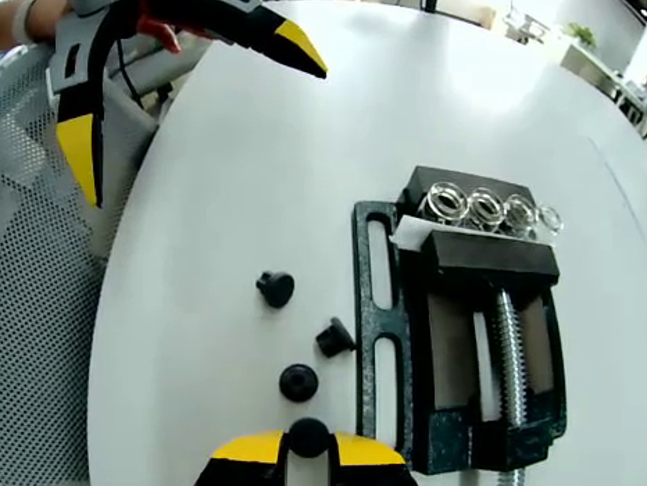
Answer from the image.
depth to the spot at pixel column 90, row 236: 18.7 cm
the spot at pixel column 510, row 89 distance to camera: 32.0 cm
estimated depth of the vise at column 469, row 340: 12.0 cm
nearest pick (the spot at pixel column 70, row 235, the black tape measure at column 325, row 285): no black tape measure in view
